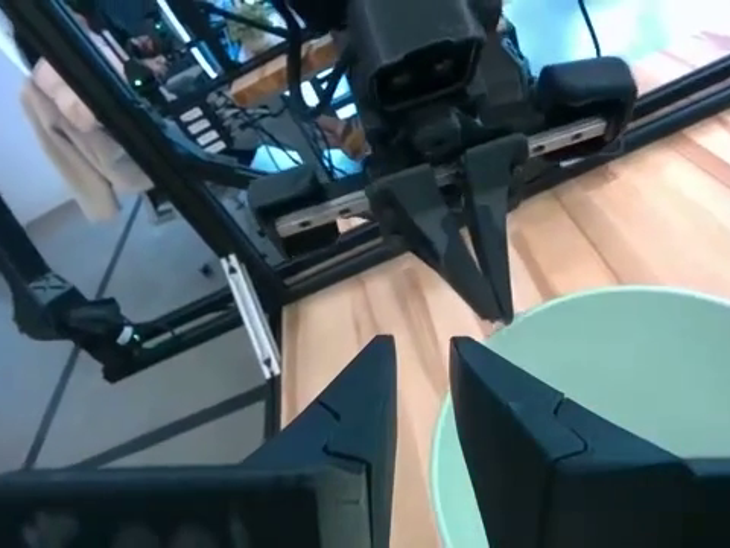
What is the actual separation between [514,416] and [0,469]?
8.575 ft

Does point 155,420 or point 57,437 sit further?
point 57,437

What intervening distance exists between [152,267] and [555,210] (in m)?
2.43

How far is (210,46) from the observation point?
1628mm

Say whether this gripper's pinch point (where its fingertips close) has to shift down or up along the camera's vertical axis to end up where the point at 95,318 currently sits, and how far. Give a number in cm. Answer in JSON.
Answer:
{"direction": "down", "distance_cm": 3.9}

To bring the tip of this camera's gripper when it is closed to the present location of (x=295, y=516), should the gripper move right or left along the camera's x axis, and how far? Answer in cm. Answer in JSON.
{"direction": "left", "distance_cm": 2.0}

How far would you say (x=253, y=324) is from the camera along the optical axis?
593 millimetres

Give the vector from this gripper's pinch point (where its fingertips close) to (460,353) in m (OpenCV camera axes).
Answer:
(0.004, -0.002, -0.010)

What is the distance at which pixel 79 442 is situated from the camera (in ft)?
6.41

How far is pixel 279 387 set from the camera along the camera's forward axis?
1.852ft

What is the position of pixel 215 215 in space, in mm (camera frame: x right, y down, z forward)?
(-168, -66, 565)

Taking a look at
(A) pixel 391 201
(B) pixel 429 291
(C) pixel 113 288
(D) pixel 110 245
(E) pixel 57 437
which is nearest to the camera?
(A) pixel 391 201

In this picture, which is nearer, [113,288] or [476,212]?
[476,212]

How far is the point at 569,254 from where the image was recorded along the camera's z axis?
50.9cm

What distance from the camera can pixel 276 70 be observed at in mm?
1521

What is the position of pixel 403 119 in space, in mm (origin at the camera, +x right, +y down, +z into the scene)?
(18, -71, 227)

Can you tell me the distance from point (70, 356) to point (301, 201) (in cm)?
264.8

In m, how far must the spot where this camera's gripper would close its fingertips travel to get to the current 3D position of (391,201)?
0.13

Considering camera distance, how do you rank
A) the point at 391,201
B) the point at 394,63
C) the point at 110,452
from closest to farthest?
the point at 394,63 < the point at 391,201 < the point at 110,452

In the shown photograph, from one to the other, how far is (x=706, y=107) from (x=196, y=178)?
1.911 ft

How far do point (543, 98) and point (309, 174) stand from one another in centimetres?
11.6

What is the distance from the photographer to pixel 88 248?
3.15 metres

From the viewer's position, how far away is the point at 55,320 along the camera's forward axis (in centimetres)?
61.9

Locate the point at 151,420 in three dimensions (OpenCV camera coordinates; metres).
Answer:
(-0.785, 0.541, 1.850)

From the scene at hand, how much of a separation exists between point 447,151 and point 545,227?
369 mm

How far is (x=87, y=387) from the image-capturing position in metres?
2.19

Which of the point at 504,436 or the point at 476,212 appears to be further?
the point at 476,212
